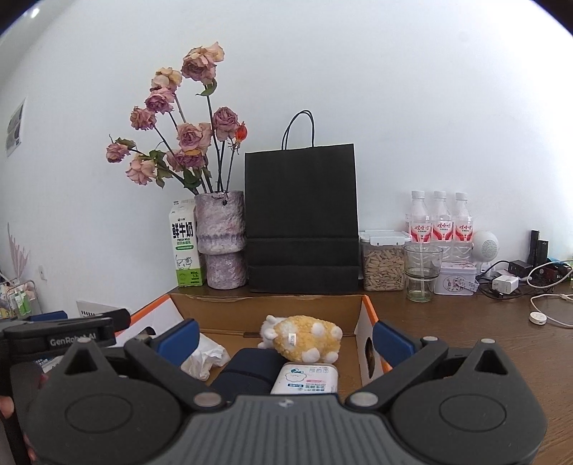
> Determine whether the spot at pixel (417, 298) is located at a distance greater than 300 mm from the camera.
yep
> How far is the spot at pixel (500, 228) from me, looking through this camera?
56.6 cm.
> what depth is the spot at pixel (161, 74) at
It's roughly 44.1 cm from the lens.
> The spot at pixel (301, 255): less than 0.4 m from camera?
nope
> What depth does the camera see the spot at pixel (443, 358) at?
Roughly 7.6 cm from the viewpoint.
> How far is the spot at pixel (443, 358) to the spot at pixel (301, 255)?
I'd say 51.7 cm.
